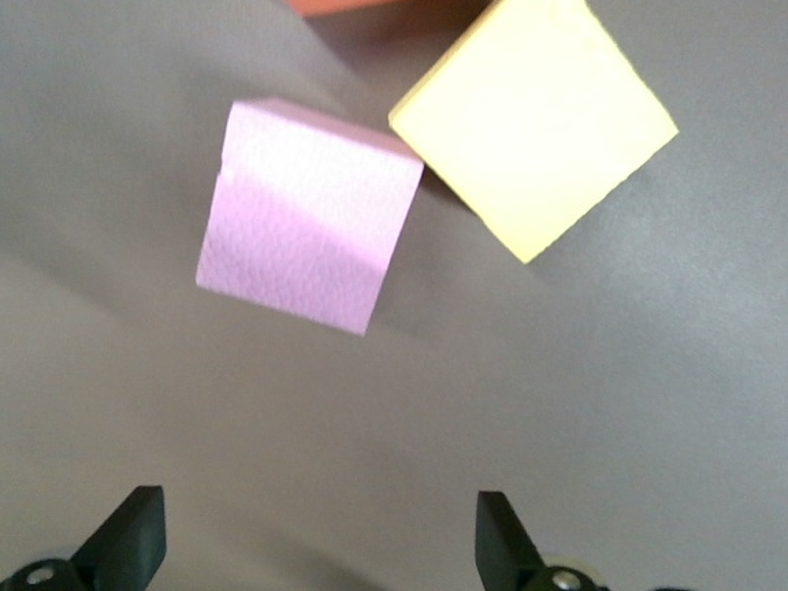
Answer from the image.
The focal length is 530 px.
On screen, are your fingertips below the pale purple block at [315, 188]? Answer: Yes.
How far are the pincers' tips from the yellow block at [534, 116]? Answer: Estimated at 13.7 centimeters.
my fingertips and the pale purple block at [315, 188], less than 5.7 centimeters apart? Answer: No.
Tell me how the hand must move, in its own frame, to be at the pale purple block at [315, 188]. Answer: You'd move 0.2 centimeters to the left, 10.2 centimeters up and 0.6 centimeters forward.
